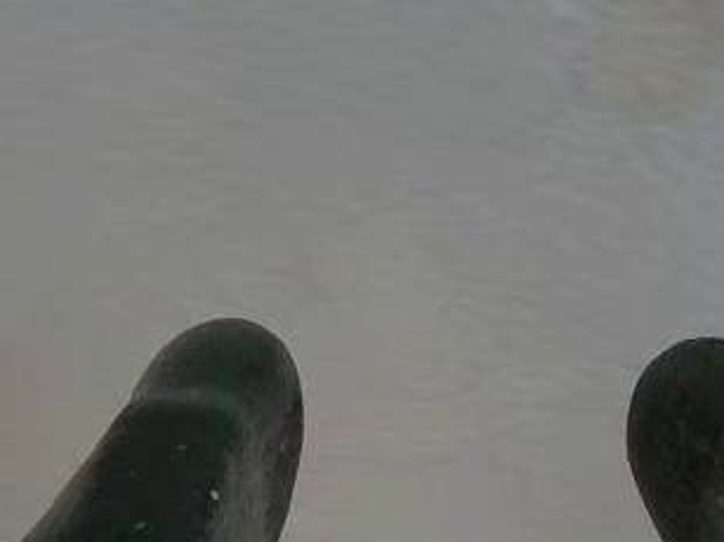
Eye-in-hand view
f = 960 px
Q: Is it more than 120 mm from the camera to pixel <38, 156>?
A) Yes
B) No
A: A
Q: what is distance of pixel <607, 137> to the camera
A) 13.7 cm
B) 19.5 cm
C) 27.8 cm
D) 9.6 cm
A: C
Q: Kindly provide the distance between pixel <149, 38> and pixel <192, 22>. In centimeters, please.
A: 1.4 cm.
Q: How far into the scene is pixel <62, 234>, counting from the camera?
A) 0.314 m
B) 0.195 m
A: A
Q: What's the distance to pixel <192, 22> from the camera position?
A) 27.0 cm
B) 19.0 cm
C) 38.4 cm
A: A
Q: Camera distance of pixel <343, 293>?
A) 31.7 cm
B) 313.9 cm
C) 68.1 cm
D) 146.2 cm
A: A
